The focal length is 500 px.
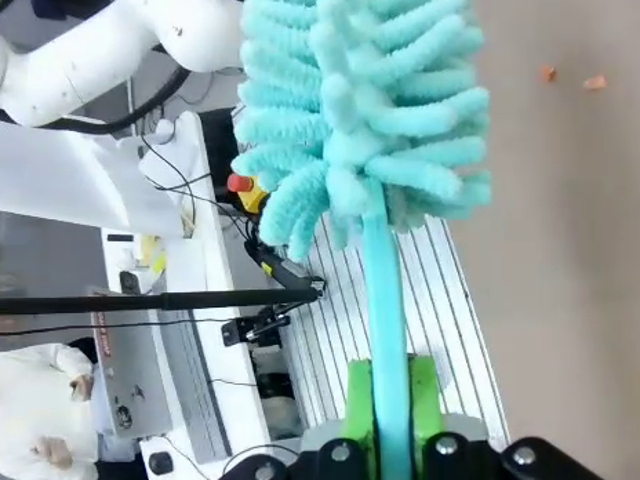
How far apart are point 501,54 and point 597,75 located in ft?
0.401

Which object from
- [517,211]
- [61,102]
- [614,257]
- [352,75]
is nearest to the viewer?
[352,75]

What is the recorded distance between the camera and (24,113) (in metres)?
0.602

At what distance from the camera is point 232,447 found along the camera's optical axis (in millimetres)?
974

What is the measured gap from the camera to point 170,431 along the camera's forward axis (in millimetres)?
1156

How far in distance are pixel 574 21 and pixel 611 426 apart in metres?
0.434

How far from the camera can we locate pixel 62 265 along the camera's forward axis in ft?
8.157

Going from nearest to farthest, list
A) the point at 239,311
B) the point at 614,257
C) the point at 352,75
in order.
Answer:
the point at 352,75
the point at 614,257
the point at 239,311

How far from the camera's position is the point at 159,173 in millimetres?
1010

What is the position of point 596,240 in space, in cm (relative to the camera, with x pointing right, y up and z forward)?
(28.1, 0.1, 45.7)

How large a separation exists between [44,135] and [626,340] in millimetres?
989

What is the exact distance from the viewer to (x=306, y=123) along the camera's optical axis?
134 millimetres

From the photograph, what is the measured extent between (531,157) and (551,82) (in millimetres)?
88

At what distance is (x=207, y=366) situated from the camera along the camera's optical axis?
1.044 metres

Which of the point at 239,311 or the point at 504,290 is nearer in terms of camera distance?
the point at 504,290

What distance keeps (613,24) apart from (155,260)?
1.019 metres

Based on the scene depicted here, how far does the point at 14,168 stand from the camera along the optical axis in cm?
71.7

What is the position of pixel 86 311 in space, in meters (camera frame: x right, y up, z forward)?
(-0.269, -0.080, 0.531)

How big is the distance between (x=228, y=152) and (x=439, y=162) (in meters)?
1.002

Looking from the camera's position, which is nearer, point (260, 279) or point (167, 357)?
point (260, 279)

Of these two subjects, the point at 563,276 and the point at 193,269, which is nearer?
the point at 563,276

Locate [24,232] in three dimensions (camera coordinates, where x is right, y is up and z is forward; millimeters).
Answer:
(-1621, 51, 2427)

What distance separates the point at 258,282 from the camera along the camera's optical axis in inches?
39.62
